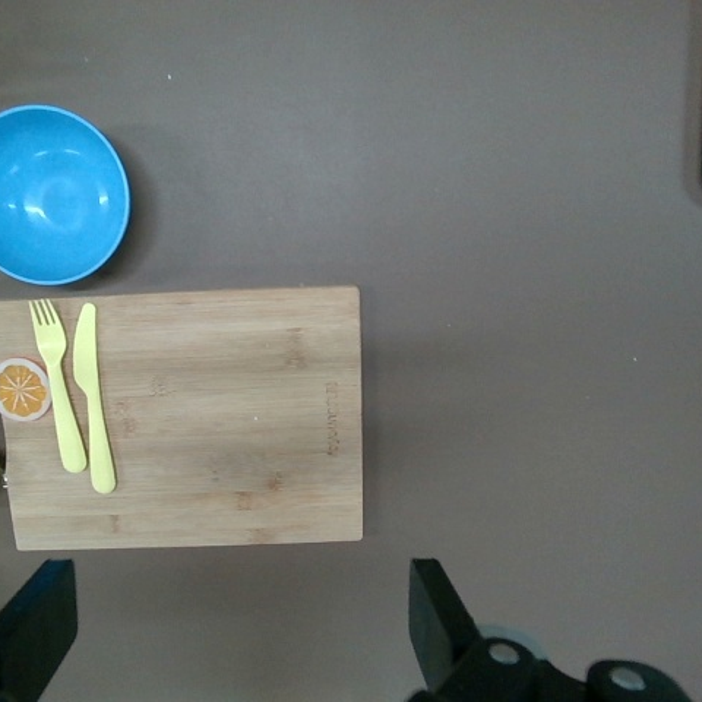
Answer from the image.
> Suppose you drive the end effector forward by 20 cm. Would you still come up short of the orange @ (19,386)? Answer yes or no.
yes
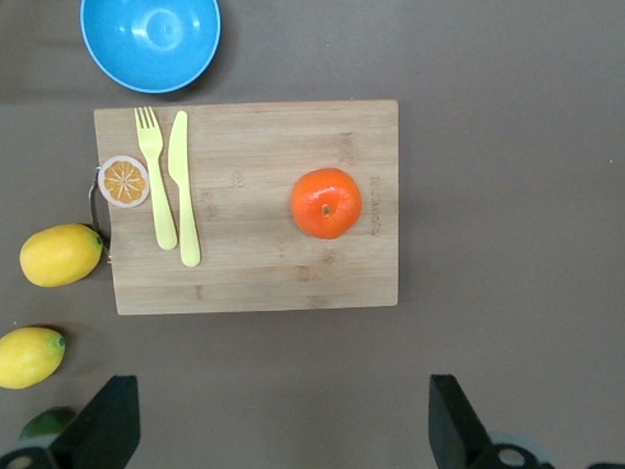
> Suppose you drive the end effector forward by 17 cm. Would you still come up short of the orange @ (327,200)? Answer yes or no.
yes
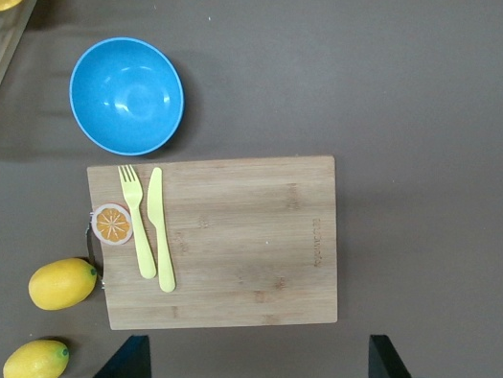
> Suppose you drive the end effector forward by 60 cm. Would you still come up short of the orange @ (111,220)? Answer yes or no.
no
